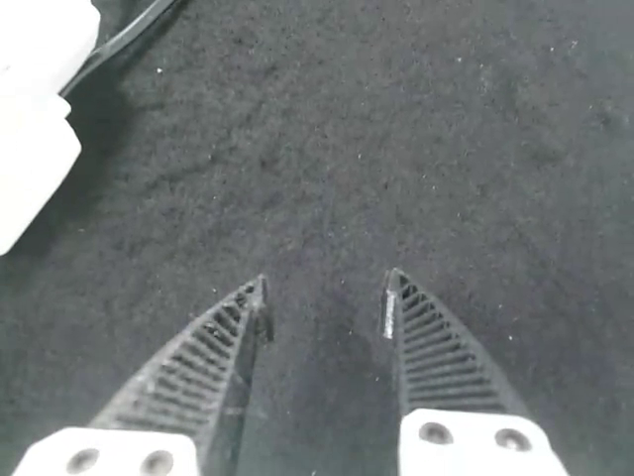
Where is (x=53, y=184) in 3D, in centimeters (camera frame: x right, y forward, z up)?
(-8.9, 15.6, 1.6)

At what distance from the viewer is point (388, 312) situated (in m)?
0.124

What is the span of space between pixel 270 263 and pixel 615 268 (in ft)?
0.456

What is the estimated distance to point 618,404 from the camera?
166 millimetres

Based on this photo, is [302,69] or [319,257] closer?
[319,257]

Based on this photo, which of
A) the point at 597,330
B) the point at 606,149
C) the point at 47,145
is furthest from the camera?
the point at 606,149

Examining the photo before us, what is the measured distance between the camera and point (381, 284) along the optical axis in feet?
0.547

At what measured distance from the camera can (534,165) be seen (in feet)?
0.625

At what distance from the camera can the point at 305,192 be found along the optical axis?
17.3cm

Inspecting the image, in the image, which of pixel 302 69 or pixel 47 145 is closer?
pixel 47 145

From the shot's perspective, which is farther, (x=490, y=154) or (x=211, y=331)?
(x=490, y=154)

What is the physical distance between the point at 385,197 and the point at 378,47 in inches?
2.75

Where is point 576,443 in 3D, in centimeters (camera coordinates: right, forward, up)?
(9.4, 16.0, -7.5)

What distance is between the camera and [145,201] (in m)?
0.164

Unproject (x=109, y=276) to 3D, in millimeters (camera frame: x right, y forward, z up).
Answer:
(-70, 155, -15)

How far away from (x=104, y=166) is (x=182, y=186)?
0.029 m

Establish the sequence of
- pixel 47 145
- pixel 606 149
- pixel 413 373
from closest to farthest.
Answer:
pixel 413 373
pixel 47 145
pixel 606 149

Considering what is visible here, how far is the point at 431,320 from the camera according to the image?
0.379ft

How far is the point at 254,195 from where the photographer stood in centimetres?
17.0

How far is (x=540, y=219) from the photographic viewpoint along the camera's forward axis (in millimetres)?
184

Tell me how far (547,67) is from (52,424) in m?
0.241

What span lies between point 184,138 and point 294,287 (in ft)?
0.233

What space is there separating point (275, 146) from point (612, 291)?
145mm
